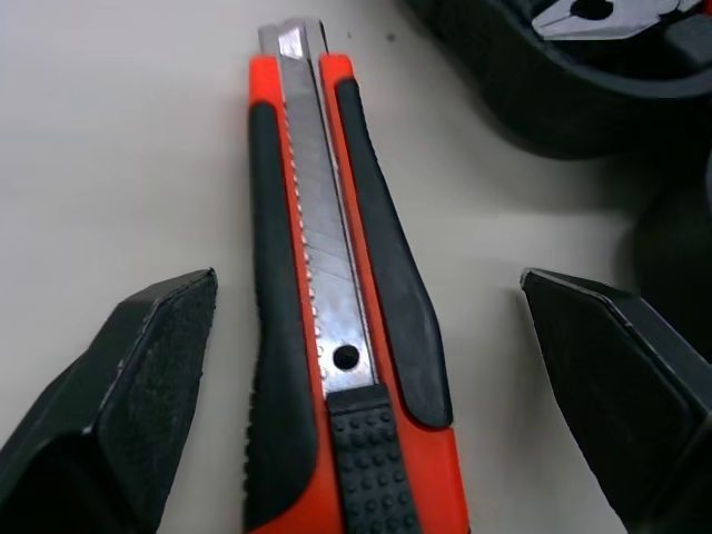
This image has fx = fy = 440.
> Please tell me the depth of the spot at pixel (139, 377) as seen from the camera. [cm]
6cm
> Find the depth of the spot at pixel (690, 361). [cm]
6cm
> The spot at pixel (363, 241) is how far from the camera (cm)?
9cm
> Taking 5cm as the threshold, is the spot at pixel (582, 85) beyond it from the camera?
yes
